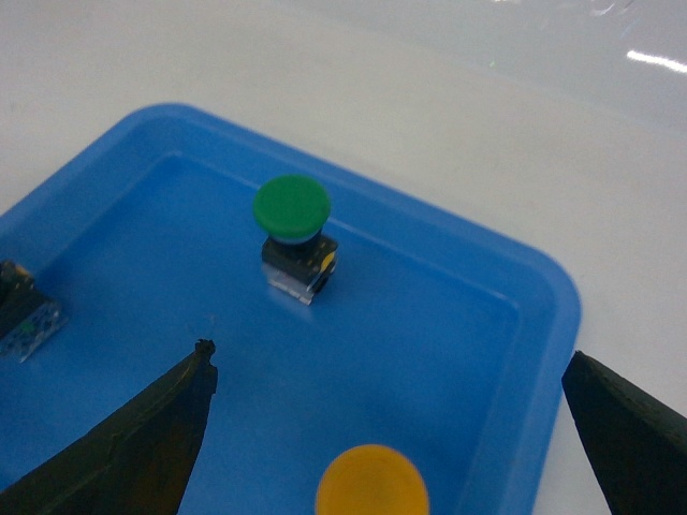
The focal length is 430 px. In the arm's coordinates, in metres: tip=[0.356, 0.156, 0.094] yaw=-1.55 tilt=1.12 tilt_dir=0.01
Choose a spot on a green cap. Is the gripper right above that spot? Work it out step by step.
Green cap: pixel (290, 205)
Spot straight below the gripper: (362, 466)
Gap right in the image ≈ -0.039 m
Gap up in the image ≈ 0.106 m
Image right, in the arm's axes = (cos(yaw), sin(yaw)) = (cos(-1.55), sin(-1.55)) = (0.021, -1.000)
Image up, in the arm's axes = (-sin(yaw), cos(yaw)) = (1.000, 0.021)
Move = gap right × image right + gap up × image up = -0.039 × (0.021, -1.000) + 0.106 × (1.000, 0.021) = (0.105, 0.041) m
New position = tip + move = (0.356, 0.156) + (0.105, 0.041) = (0.461, 0.197) m
Length of the move = √(0.105² + 0.041²) = 0.113 m
Lined up (within 0.02 m)? 0.113 ≥ 0.02, so no
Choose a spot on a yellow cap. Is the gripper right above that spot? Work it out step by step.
Yellow cap: pixel (373, 484)
Spot straight below the gripper: (362, 466)
Gap right in the image ≈ 0.002 m
Gap up in the image ≈ -0.018 m
Image right, in the arm's axes = (cos(yaw), sin(yaw)) = (cos(-1.55), sin(-1.55)) = (0.021, -1.000)
Image up, in the arm's axes = (-sin(yaw), cos(yaw)) = (1.000, 0.021)
Move = gap right × image right + gap up × image up = 0.002 × (0.021, -1.000) + (-0.018) × (1.000, 0.021) = (-0.018, -0.002) m
New position = tip + move = (0.356, 0.156) + (-0.018, -0.002) = (0.338, 0.154) m
Length of the move = √((-0.018)² + (-0.002)²) = 0.018 m
Lined up (within 0.02 m)? 0.018 < 0.02, so yes
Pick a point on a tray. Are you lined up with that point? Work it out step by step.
Tray: pixel (430, 323)
Spot straight below the gripper: (362, 466)
Gap right in the image ≈ 0.043 m
Gap up in the image ≈ 0.082 m
Image right, in the arm's axes = (cos(yaw), sin(yaw)) = (cos(-1.55), sin(-1.55)) = (0.021, -1.000)
Image up, in the arm's axes = (-sin(yaw), cos(yaw)) = (1.000, 0.021)
Move = gap right × image right + gap up × image up = 0.043 × (0.021, -1.000) + 0.082 × (1.000, 0.021) = (0.083, -0.041) m
New position = tip + move = (0.356, 0.156) + (0.083, -0.041) = (0.439, 0.115) m
Length of the move = √(0.083² + (-0.041)²) = 0.093 m
Lined up (within 0.02 m)? 0.093 ≥ 0.02, so no
